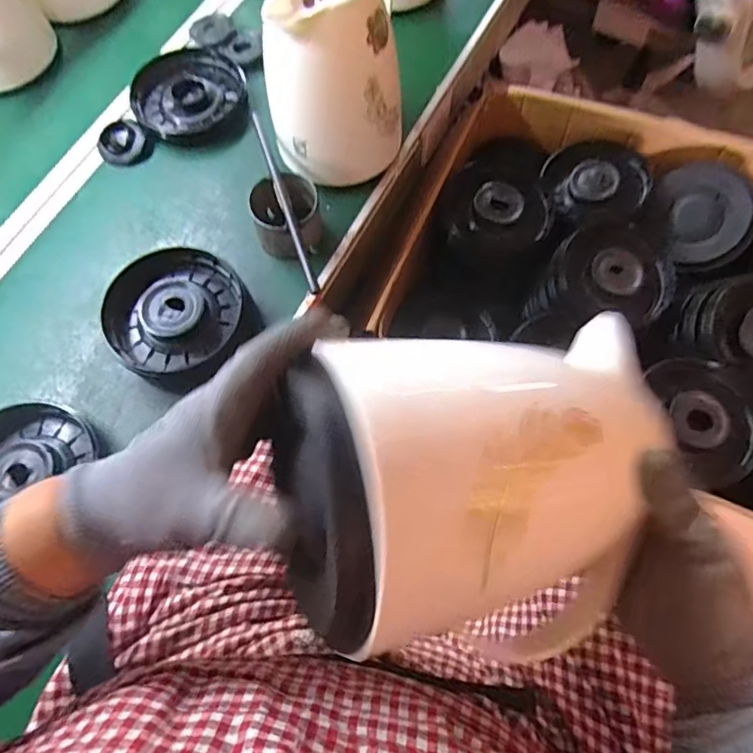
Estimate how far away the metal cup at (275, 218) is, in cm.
58.4
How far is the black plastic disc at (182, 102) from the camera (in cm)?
67.5
